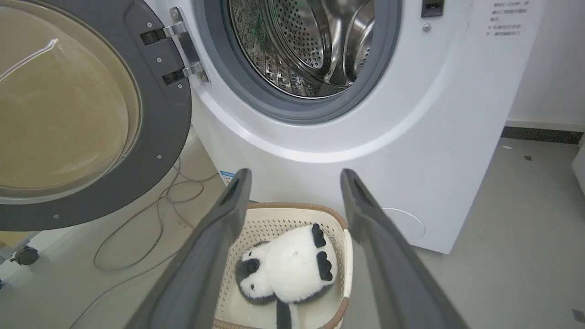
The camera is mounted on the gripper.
From the lens, the basket at (x=292, y=206) is about 0.50 m away.
From the lens, pixel (x=385, y=100) is about 0.34 m away.
From the lens, pixel (x=419, y=205) is about 0.41 m away.
From the lens, pixel (x=434, y=129) is about 0.31 m away.
From the lens, pixel (x=537, y=265) is about 0.43 m away.
